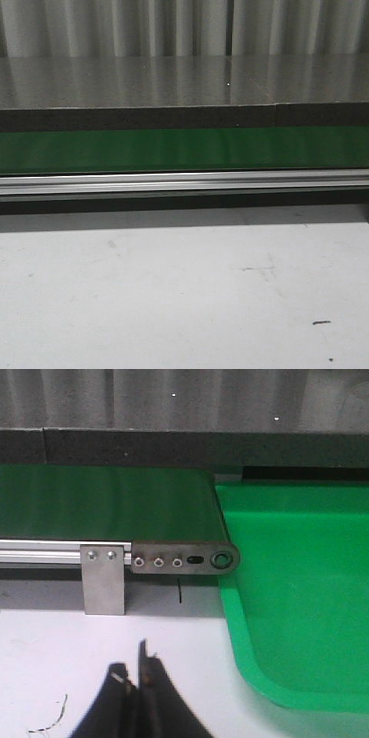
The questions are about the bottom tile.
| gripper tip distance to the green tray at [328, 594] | 33.1 centimeters |
